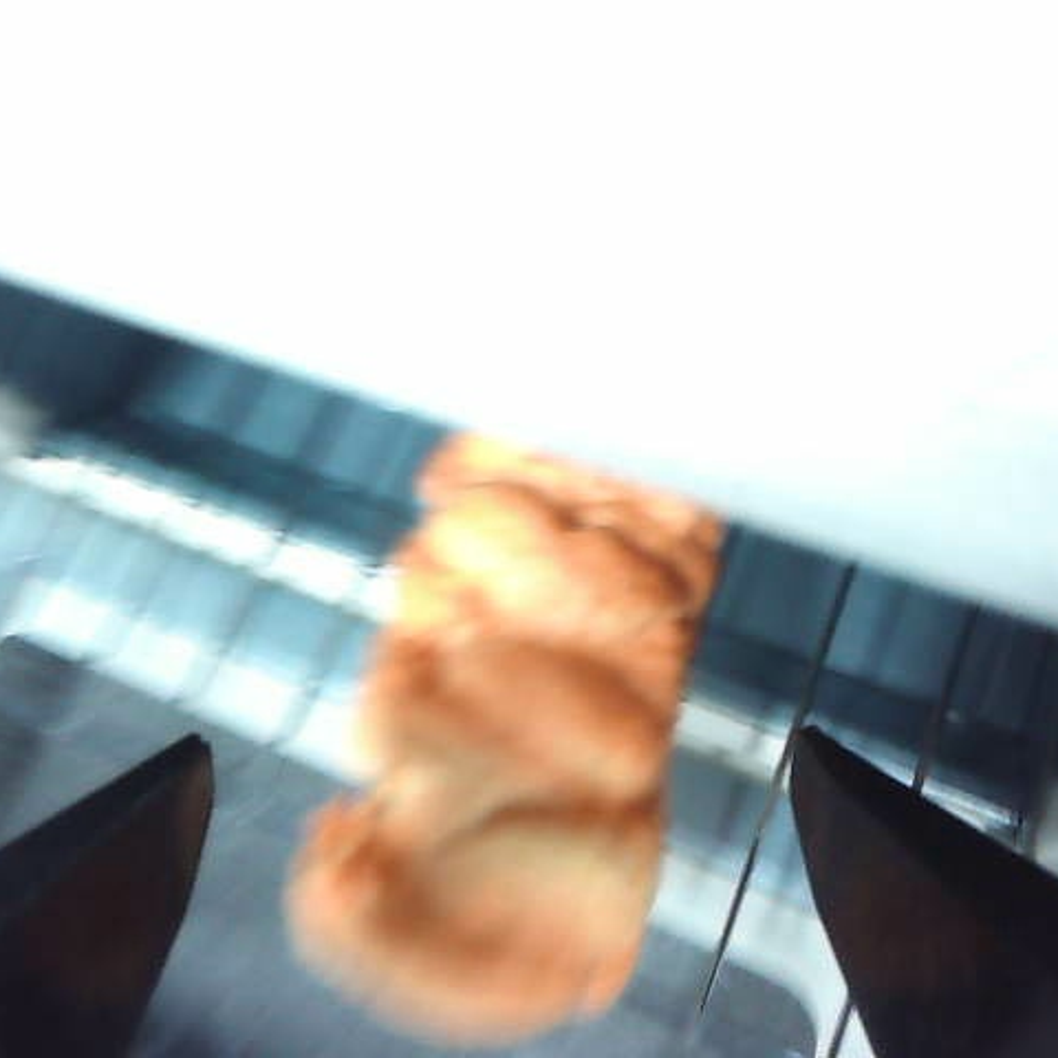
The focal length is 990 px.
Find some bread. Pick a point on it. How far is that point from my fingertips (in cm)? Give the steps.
Where the fingertips would meet: at (508, 764), depth ~ 12.3 cm
Bread: at (527, 730), depth ~ 14.8 cm
Forward = object depth - fingertip depth = 14.8 - 12.3 = 2.5 cm
Right of the fingertips ~ 0.3 cm
Down from the fingertips ~ 0.1 cm
Total distance = sqrt(forward**2 + right**2 + down**2) = sqrt(2.5**2 + 0.3**2 + 0.1**2) = 2.5 cm
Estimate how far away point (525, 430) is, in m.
0.133
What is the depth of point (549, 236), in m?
0.106
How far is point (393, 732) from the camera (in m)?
0.150
